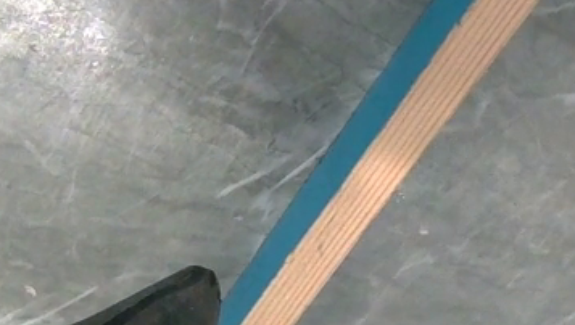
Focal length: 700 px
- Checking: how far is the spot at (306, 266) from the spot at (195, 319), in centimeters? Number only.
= 8.2
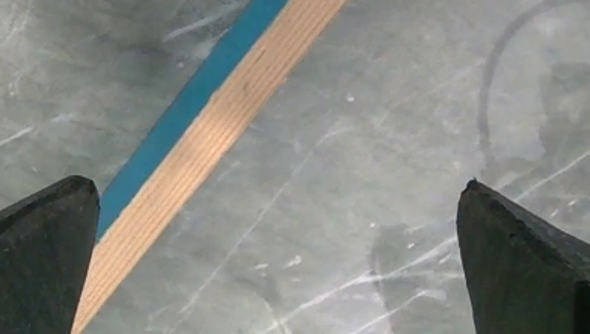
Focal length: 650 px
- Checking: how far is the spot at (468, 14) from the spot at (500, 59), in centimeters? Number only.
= 2.4
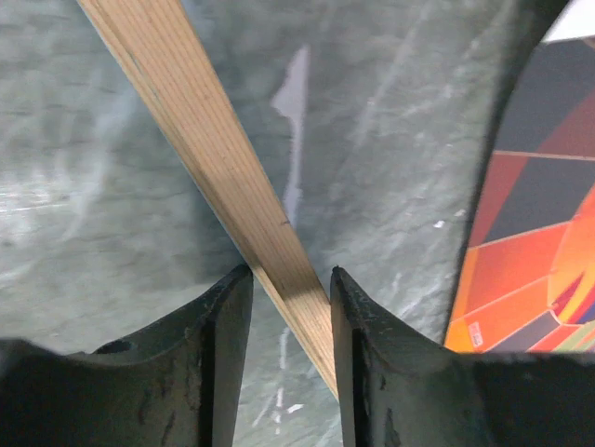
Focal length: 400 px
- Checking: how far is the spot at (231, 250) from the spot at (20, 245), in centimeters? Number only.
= 6.3
